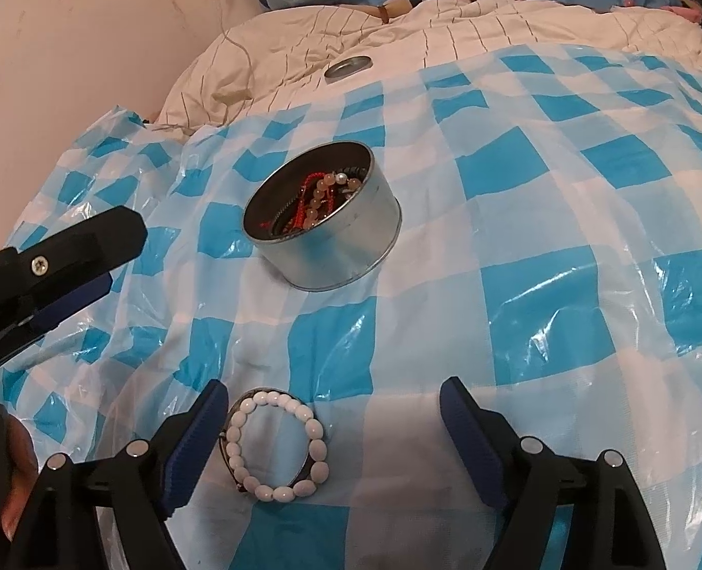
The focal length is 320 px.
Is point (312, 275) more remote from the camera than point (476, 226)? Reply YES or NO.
YES
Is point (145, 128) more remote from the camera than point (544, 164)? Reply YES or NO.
YES
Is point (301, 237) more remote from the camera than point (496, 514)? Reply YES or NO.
YES
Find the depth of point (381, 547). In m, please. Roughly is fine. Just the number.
0.08
